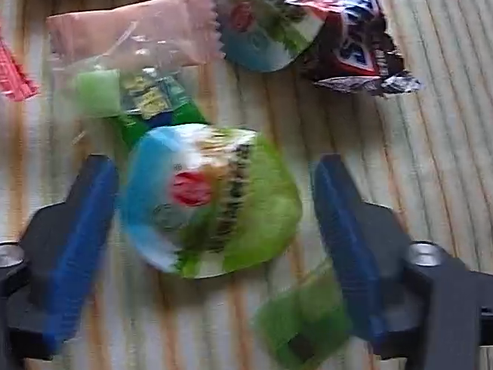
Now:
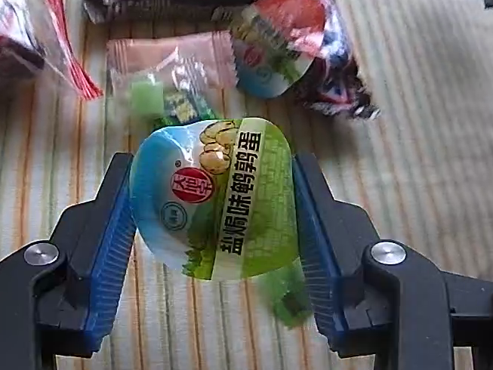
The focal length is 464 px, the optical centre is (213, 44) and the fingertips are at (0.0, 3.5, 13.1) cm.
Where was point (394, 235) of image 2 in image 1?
[433, 235]
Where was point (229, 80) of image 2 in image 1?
[212, 53]
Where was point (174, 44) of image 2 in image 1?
[134, 12]
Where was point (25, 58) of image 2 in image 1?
out of view
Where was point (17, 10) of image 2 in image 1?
out of view
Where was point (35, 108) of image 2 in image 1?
out of view
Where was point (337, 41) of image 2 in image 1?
out of view
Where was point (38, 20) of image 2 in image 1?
out of view
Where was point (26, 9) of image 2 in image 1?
out of view
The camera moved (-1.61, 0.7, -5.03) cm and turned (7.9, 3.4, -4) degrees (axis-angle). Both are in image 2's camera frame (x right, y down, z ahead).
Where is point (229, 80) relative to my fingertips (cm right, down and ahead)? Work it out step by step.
In image 1: (212, 53)
Lens distortion: small
Corrected for the turn = (212, 53) rotated by (-7.9, -3.4, 4) degrees = (181, 117)
Shift in x = 181 - 229 = -48 px
Pixels from centre = 181 - 213 = -32 px
Depth = (focal length * move right - pixels from centre * move ahead) / shift = (464 * (-1.61) - (-32) * (-5.03)) / (-48) = (-747.04 - 160.96) / (-48) = -908 / (-48) = 18.9 cm
Right of the camera = (x - centre x) * depth / focal length = (229 - 213) * 18.9 / 464 = 0.7 cm
Down from the camera = (y - centre y) * depth / focal length = (80 - 44) * 18.9 / 464 = 1.5 cm
From the fingertips = (right, down, depth) - fingertips = (0.7, 1.5, 18.9) - (0.0, 3.5, 13.1) = (0.7, -2.0, 5.8) cm
Between the fingers? no
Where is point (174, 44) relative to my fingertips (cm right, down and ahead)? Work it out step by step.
In image 1: (134, 12)
Lens distortion: small
Corrected for the turn = (134, 12) rotated by (-7.9, -3.4, 4) degrees = (106, 70)
Shift in x = 106 - 174 = -68 px
Pixels from centre = 106 - 213 = -107 px
Depth = (focal length * move right - pixels from centre * move ahead) / shift = (464 * (-1.61) - (-107) * (-5.03)) / (-68) = (-747.04 - 538.21) / (-68) = -1285.25 / (-68) = 18.9 cm
Right of the camera = (x - centre x) * depth / focal length = (174 - 213) * 18.9 / 464 = -1.6 cm
Down from the camera = (y - centre y) * depth / focal length = (44 - 44) * 18.9 / 464 = 0.0 cm
From the fingertips = (right, down, depth) - fingertips = (-1.6, 0.0, 18.9) - (0.0, 3.5, 13.1) = (-1.6, -3.5, 5.8) cm
Between the fingers? no
